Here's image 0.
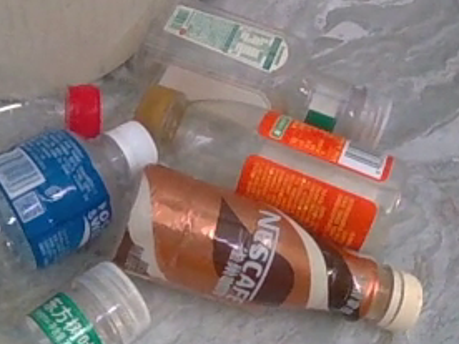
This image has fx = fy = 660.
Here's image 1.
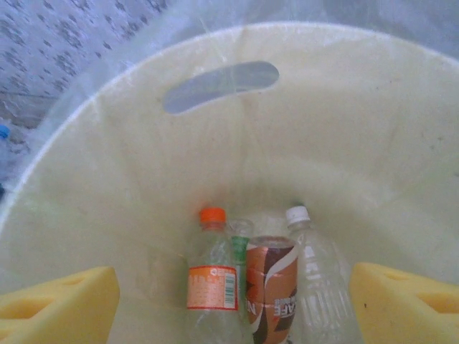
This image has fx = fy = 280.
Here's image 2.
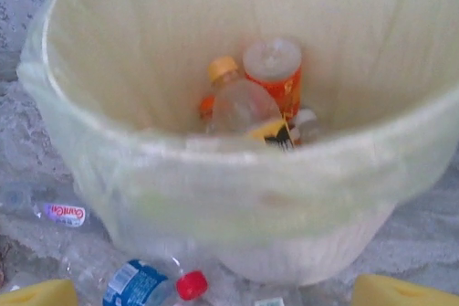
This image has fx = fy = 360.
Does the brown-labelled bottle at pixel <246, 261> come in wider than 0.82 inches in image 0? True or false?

True.

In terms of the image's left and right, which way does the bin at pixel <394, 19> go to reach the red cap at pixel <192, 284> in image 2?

Left.

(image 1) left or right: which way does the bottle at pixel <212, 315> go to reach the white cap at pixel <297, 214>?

Right.

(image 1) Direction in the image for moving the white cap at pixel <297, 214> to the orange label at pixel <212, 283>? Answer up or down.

Down.

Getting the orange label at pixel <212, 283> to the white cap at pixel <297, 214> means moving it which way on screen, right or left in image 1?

Right.

